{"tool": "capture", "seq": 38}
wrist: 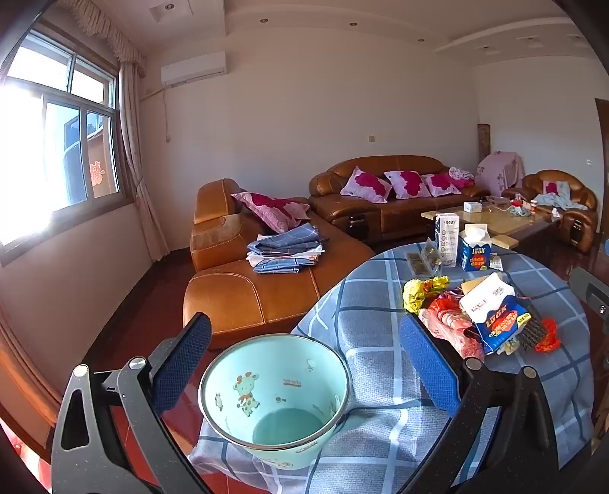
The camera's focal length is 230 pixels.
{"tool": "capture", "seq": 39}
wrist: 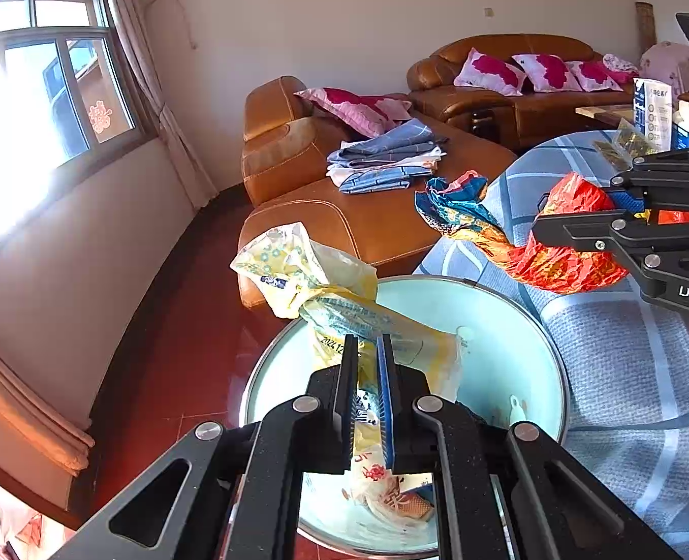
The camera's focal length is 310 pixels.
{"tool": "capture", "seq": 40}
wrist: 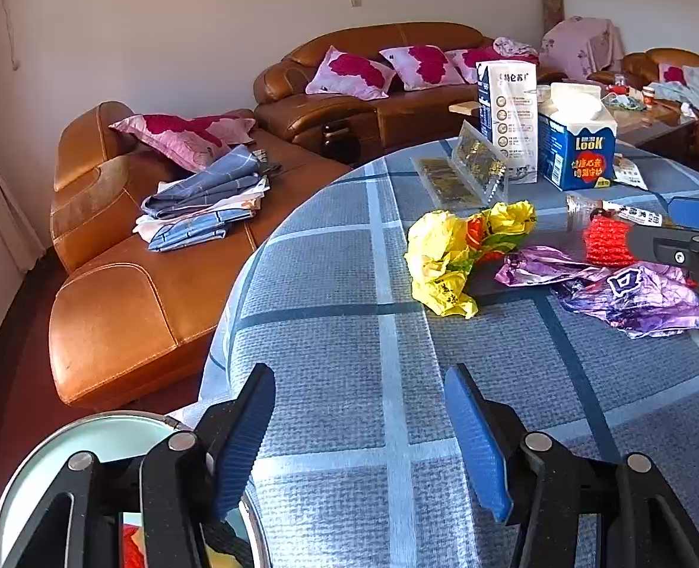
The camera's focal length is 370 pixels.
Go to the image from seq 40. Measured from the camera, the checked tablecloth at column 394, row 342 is 0.21 meters away.
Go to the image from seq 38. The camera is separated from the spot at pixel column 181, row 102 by 2.06 meters.
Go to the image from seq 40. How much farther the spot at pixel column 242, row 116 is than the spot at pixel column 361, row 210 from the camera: 1.66 meters.
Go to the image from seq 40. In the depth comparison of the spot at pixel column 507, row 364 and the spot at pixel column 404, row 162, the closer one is the spot at pixel column 507, row 364.
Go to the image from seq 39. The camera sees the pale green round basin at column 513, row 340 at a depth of 0.21 meters.
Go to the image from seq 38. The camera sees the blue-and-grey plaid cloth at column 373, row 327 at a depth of 0.35 meters.
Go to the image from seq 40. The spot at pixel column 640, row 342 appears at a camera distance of 0.17 meters.
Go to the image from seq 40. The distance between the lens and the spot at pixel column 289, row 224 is 0.34 meters.
